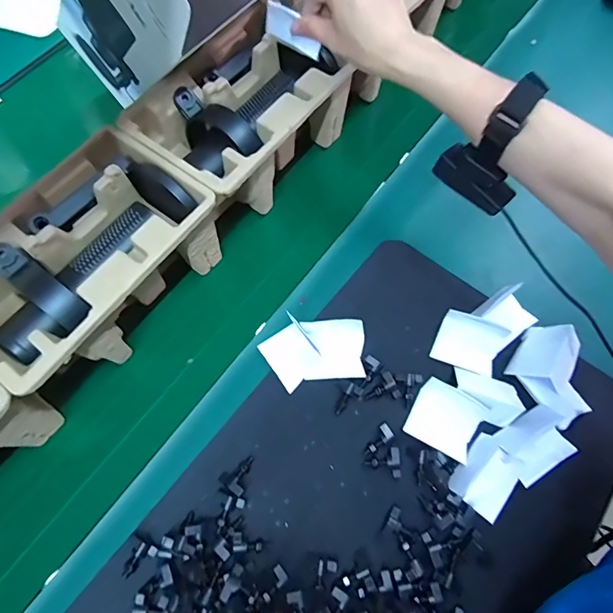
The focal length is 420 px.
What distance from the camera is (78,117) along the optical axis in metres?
0.908

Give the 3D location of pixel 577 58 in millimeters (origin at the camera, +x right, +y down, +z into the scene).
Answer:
(363, -333, 564)

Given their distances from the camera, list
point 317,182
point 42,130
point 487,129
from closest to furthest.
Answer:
point 487,129
point 317,182
point 42,130

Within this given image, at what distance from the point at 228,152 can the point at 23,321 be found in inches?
9.29

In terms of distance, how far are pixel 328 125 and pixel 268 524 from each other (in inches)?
16.70

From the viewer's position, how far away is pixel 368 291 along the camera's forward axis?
0.450 metres

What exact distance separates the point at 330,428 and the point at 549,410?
20.1 cm

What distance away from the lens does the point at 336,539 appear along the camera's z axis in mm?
356

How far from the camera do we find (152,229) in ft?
1.199

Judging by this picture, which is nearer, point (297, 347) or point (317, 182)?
point (297, 347)

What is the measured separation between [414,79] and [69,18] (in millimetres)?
386

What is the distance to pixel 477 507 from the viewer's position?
0.361 m

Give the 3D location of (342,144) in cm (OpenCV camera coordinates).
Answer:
(4.7, -20.9, 54.1)

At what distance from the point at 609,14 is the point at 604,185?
49.0 centimetres

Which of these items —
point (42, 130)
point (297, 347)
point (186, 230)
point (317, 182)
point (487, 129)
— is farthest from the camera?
point (42, 130)

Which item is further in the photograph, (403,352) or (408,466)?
(403,352)

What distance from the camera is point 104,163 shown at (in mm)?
411

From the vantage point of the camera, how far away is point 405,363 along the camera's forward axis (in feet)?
1.378

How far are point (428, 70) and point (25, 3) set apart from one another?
0.628 metres

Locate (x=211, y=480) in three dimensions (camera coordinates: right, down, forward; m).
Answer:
(-0.085, 0.156, 0.376)

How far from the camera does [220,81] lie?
428 mm

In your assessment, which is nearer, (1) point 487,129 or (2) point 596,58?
(1) point 487,129

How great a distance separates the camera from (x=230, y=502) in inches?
14.10
